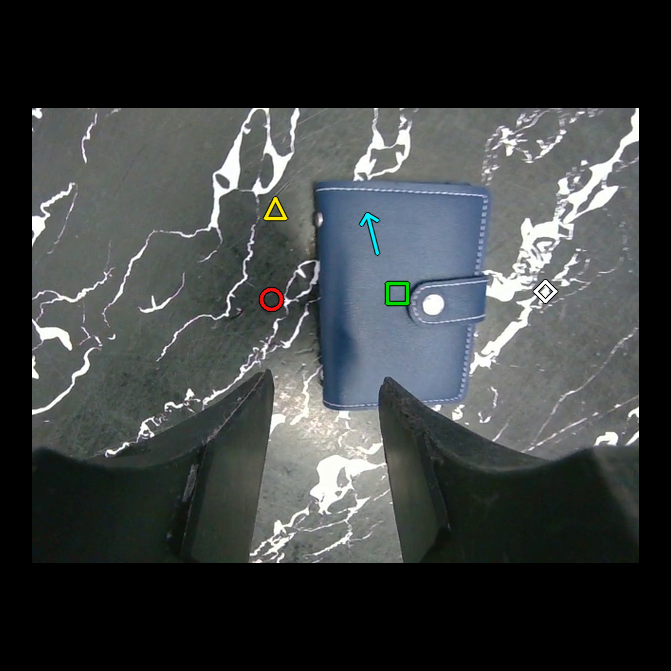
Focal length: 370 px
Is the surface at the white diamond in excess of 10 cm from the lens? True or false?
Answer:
true
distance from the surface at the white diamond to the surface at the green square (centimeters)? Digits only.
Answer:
9.0
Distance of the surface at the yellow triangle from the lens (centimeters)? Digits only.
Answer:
17.1
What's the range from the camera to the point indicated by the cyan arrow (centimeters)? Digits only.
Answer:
15.9
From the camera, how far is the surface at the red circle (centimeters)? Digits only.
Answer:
18.2
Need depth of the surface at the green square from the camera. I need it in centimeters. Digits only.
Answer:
16.9
